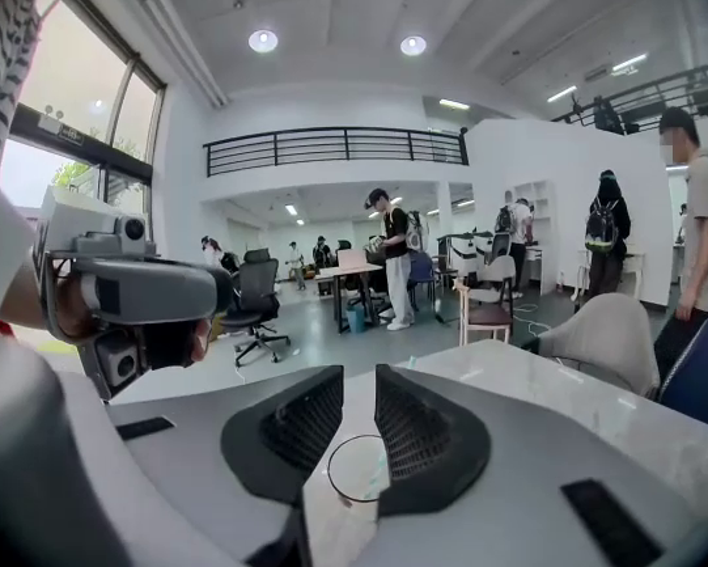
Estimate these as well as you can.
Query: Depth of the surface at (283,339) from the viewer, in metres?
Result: It's about 2.33 m away.
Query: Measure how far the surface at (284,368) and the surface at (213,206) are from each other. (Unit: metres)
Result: The distance is about 3.92 m.
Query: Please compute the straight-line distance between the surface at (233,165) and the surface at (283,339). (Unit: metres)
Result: Roughly 3.56 m.
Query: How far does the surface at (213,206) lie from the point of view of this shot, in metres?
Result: Looks like 3.62 m.
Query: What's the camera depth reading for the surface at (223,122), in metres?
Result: Estimated at 3.00 m.
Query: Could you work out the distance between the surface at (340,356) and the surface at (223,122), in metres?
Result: Around 5.05 m.
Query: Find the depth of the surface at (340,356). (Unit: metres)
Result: It's 1.89 m away.
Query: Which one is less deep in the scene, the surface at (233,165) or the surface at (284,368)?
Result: The closer one is the surface at (284,368).
